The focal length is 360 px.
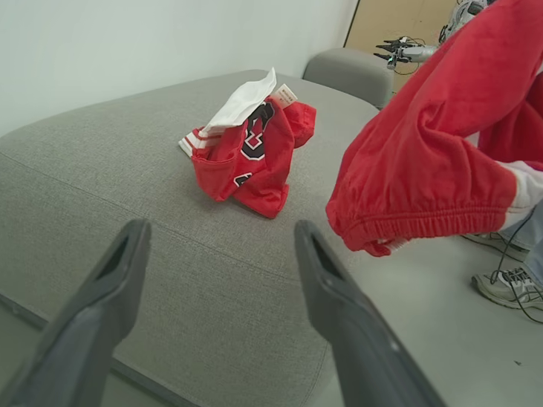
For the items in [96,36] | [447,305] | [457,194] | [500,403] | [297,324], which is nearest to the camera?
[457,194]

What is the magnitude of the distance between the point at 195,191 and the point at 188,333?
166mm

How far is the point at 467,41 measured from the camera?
9.22 inches

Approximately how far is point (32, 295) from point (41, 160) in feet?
0.63

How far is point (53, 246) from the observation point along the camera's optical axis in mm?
409

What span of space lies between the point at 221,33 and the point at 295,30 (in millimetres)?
717

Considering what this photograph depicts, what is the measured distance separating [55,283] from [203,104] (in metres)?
0.42

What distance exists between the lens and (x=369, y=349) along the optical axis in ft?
0.25

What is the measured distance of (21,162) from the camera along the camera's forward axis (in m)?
0.42

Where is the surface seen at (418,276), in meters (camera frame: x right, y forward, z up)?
(0.398, 1.032, -0.202)

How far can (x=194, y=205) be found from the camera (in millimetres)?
415

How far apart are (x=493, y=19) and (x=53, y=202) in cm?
44.3

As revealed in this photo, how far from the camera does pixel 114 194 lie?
0.41 metres

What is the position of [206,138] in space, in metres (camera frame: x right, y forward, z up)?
(-0.069, 0.382, 0.069)

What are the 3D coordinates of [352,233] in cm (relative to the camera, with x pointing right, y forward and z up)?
(5.5, 25.8, -2.1)

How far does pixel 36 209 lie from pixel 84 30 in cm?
35.7

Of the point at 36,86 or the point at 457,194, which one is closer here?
the point at 457,194

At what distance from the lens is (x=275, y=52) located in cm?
152.2

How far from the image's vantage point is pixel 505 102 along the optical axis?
223 mm

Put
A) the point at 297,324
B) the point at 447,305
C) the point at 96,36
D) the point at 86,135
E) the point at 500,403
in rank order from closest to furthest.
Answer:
the point at 297,324
the point at 86,135
the point at 96,36
the point at 500,403
the point at 447,305

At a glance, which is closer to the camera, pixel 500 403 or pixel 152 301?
pixel 152 301

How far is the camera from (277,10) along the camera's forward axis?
1.36 metres

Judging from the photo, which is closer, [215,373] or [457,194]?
[457,194]
